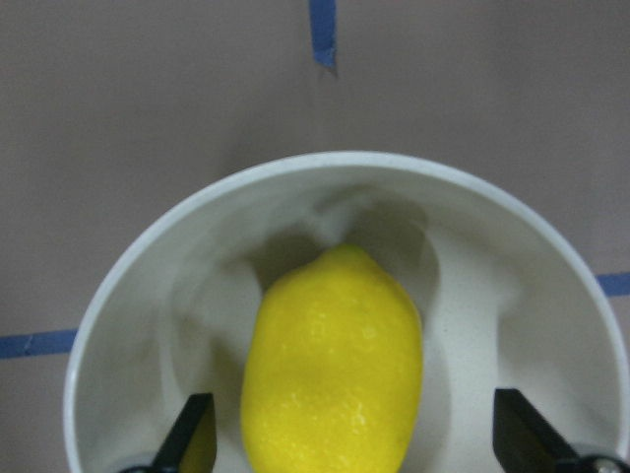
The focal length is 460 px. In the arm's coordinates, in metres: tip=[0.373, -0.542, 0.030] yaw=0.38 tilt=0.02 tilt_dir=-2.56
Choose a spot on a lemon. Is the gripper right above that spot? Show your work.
Lemon: at (335, 370)
Where the gripper would land: (350, 401)
Offset right in the picture ≈ -0.006 m
Offset up in the picture ≈ 0.023 m
Picture right, in the arm's axes = (cos(yaw), sin(yaw)) = (cos(0.38), sin(0.38)) = (0.929, 0.371)
Picture up, in the arm's axes = (-sin(yaw), cos(yaw)) = (-0.371, 0.929)
Move = offset right * picture right + offset up * picture up = -0.006 * (0.929, 0.371) + 0.023 * (-0.371, 0.929) = (-0.014, 0.019) m
New position = tip + move = (0.373, -0.542) + (-0.014, 0.019) = (0.359, -0.523) m
Length of the move = sqrt((-0.014)^2 + 0.019^2) = 0.024 m
Lined up (within 0.02 m)? 0.024 >= 0.02, so no
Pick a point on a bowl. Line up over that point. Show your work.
Bowl: at (129, 296)
Where the gripper would land: (350, 401)
Offset right in the picture ≈ -0.063 m
Offset up in the picture ≈ 0.045 m
Picture right, in the arm's axes = (cos(yaw), sin(yaw)) = (cos(0.38), sin(0.38)) = (0.929, 0.371)
Picture up, in the arm's axes = (-sin(yaw), cos(yaw)) = (-0.371, 0.929)
Move = offset right * picture right + offset up * picture up = -0.063 * (0.929, 0.371) + 0.045 * (-0.371, 0.929) = (-0.075, 0.018) m
New position = tip + move = (0.373, -0.542) + (-0.075, 0.018) = (0.298, -0.524) m
Length of the move = sqrt((-0.075)^2 + 0.018^2) = 0.077 m
Lined up before the move (within 0.02 m)? 0.077 >= 0.02, so no
